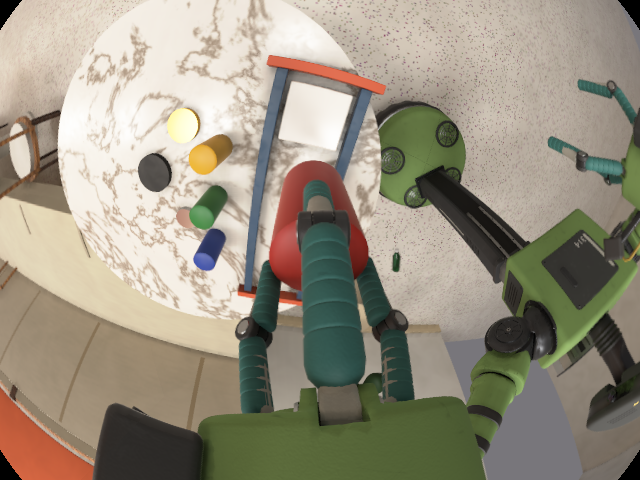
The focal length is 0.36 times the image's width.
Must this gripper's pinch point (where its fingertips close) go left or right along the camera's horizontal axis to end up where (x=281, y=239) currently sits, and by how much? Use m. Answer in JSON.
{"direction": "left", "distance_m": 0.019}

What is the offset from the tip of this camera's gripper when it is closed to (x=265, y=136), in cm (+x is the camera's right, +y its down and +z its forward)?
(-10.4, -20.7, 27.3)

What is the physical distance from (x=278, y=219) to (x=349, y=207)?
42mm

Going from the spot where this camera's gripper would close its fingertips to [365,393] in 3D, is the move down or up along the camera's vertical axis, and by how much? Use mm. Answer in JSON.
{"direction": "down", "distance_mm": 22}

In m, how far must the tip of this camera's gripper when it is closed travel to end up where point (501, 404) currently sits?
0.344

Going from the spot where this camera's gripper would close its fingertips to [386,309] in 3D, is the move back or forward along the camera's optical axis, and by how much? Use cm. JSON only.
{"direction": "back", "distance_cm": 1.9}

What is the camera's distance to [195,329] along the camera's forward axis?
0.998 m

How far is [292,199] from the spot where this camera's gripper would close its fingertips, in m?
0.036

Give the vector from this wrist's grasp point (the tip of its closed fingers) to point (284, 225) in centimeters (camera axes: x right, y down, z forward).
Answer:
(-1.7, -1.6, -1.6)

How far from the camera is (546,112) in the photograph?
0.943 metres

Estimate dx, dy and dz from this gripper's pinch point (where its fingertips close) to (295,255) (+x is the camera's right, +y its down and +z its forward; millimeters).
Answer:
(-12, 0, -10)

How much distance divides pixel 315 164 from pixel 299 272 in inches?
3.82

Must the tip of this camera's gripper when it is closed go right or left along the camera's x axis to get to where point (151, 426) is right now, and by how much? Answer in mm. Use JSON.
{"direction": "left", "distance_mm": 32}

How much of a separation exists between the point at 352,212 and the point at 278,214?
0.045m

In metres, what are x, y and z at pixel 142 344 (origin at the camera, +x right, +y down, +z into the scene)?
(-1.076, 0.634, 1.006)

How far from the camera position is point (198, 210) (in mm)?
402

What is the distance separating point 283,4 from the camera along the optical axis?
0.265 metres

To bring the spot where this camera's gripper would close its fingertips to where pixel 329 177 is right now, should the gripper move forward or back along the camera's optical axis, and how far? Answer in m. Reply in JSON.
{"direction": "forward", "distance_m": 0.031}

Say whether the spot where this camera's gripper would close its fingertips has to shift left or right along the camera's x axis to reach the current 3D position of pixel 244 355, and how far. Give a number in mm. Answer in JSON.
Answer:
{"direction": "left", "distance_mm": 34}

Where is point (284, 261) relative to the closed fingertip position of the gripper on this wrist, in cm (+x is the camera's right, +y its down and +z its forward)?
(-1.8, 0.3, -0.8)
